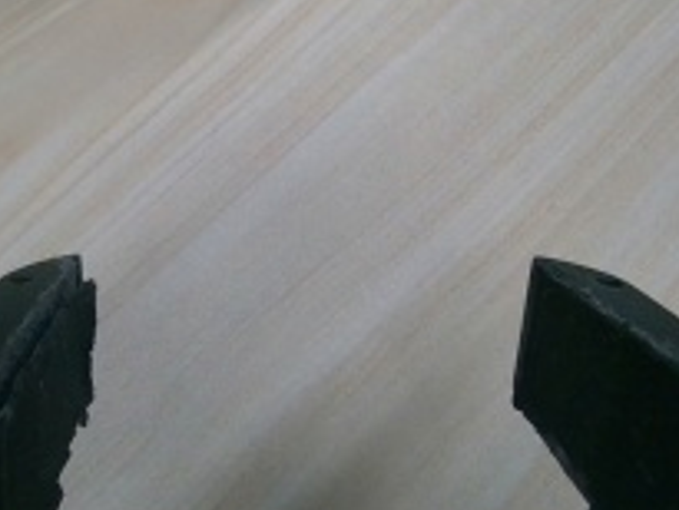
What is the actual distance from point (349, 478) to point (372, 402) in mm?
16

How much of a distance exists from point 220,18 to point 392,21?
45mm

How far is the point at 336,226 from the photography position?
16.3cm

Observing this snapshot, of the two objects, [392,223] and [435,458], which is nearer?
[435,458]

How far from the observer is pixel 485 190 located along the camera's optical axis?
170mm

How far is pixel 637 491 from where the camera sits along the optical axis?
3.24 inches

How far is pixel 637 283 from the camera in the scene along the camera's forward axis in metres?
0.16

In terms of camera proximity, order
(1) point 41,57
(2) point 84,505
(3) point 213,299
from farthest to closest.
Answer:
(1) point 41,57, (3) point 213,299, (2) point 84,505

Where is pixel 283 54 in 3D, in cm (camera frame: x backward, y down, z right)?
(-18.4, -5.1, -1.5)

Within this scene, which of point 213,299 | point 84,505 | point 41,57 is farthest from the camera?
point 41,57

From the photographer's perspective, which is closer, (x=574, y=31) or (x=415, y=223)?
(x=415, y=223)

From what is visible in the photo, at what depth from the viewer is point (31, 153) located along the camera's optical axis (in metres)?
0.17

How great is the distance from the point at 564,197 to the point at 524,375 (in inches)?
2.92

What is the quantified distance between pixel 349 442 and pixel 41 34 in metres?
0.13

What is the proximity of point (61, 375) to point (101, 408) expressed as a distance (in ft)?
0.19

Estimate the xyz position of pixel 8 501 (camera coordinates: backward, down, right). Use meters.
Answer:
(-0.067, 0.024, -0.033)

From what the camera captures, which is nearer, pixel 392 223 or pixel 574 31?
pixel 392 223

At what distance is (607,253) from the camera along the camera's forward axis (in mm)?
165

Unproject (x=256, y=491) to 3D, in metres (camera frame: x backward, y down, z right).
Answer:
(-0.136, 0.045, -0.016)

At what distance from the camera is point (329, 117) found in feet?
0.58

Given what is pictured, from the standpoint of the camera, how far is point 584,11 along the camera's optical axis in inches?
7.74

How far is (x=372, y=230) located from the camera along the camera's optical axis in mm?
163
